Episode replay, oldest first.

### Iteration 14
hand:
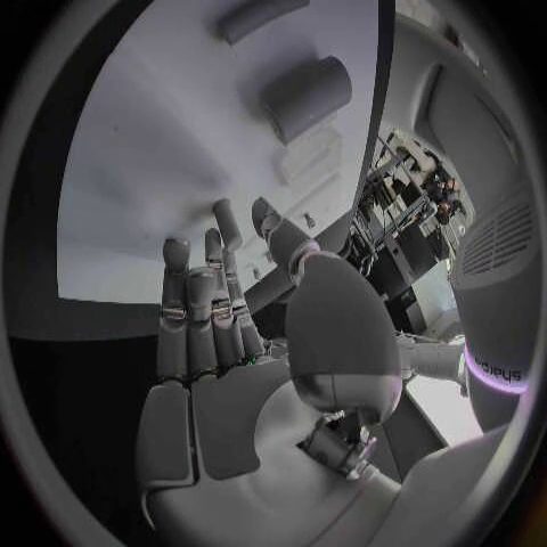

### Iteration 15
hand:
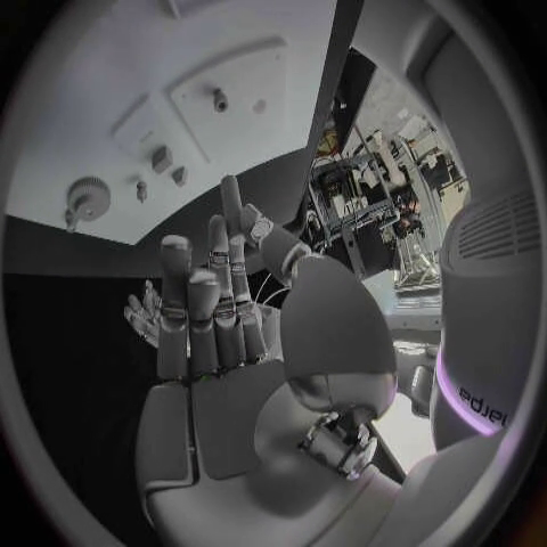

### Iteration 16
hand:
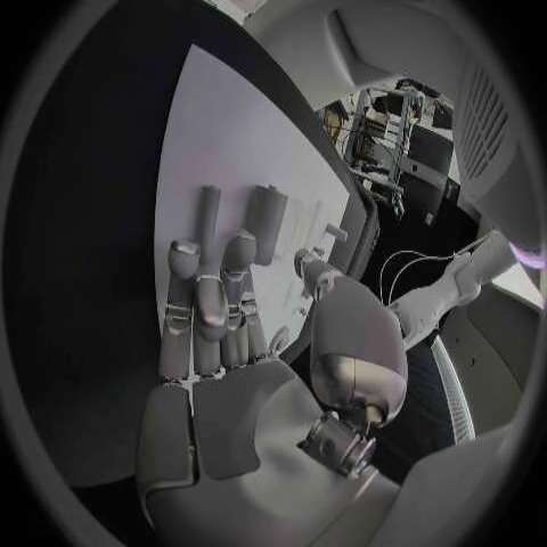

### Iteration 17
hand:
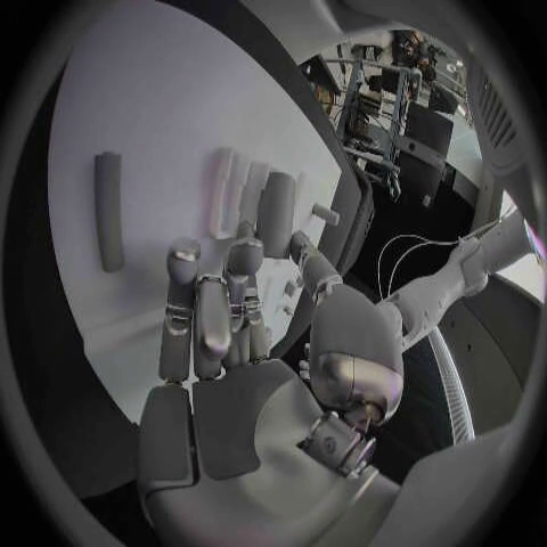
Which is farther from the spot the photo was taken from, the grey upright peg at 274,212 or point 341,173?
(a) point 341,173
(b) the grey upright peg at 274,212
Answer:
a
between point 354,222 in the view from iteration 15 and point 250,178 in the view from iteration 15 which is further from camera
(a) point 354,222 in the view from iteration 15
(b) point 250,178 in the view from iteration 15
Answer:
a
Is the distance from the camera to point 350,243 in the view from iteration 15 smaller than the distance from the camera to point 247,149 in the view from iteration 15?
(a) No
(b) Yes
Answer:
a
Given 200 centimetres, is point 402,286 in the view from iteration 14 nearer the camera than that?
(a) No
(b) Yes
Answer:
b
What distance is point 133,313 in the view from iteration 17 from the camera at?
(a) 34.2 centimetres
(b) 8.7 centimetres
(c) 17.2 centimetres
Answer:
b
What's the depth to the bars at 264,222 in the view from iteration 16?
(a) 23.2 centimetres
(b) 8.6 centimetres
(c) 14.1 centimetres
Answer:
c
